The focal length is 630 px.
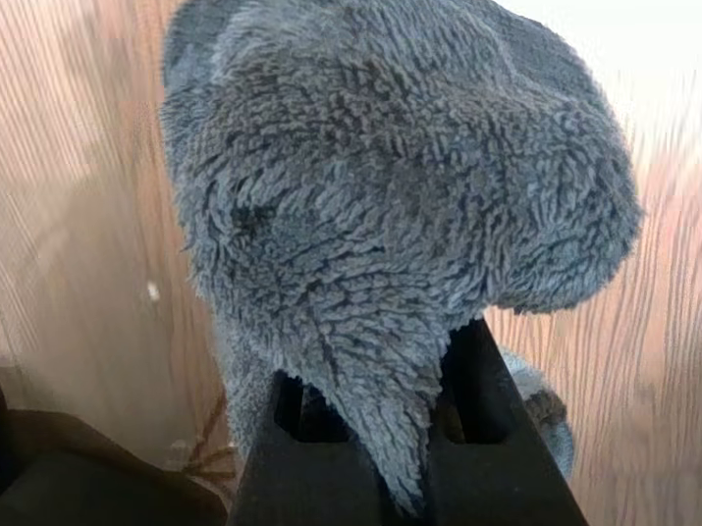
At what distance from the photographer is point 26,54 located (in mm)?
414

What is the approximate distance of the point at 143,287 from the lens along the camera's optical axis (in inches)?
19.18

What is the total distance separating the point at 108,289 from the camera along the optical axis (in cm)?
48.7

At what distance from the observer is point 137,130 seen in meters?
0.438

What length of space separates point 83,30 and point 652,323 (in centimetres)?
47.9

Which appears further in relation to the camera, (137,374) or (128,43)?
(137,374)

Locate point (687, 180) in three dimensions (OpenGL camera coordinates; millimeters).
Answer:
(246, 60, -473)

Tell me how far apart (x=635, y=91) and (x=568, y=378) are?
236mm

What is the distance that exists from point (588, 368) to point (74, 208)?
43.0 centimetres

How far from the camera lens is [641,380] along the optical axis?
0.543m

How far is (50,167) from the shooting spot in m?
0.446

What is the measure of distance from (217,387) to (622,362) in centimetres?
33.9

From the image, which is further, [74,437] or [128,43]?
[74,437]

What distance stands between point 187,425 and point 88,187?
219 mm

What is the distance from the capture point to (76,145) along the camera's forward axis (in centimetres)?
44.1

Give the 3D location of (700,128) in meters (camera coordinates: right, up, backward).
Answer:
(0.247, 0.095, -0.458)

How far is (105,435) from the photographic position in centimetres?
54.4

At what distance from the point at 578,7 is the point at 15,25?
36.9 centimetres

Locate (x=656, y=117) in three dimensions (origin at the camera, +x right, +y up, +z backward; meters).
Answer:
(0.213, 0.102, -0.453)

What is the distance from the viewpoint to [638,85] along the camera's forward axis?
0.443 m
